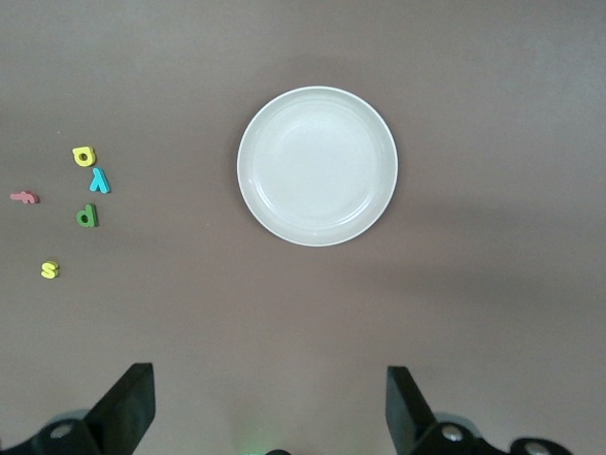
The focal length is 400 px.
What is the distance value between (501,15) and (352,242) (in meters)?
0.323

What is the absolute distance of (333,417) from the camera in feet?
2.106

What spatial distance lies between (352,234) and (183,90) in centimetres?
28.3

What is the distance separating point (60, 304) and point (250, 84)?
0.441 meters

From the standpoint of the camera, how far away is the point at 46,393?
2.156 feet

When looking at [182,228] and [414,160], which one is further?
[182,228]

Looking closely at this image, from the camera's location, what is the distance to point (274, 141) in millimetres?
505

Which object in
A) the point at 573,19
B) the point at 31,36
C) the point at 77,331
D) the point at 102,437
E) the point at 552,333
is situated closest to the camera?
the point at 102,437

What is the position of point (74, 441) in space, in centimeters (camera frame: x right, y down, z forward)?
(-5.9, 5.5, 10.2)

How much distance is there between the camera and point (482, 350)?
59.0 cm

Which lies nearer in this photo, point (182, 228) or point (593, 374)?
point (182, 228)

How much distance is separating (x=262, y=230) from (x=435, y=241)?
237mm

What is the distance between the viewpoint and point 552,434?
0.629 m

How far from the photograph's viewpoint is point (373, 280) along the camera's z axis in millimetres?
565

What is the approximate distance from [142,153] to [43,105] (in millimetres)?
139

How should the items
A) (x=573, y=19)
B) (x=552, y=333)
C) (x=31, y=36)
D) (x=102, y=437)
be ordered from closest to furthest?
1. (x=102, y=437)
2. (x=573, y=19)
3. (x=31, y=36)
4. (x=552, y=333)

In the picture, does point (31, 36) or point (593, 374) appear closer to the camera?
point (31, 36)

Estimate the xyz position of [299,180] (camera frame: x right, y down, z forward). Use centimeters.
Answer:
(-0.5, -6.2, 52.1)

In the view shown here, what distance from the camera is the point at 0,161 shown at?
53.7 centimetres

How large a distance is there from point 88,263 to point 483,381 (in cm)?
62.0

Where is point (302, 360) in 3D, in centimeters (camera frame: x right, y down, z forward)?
(-0.1, 20.5, 61.2)

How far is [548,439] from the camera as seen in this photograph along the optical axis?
631 millimetres

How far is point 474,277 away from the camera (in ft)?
1.822
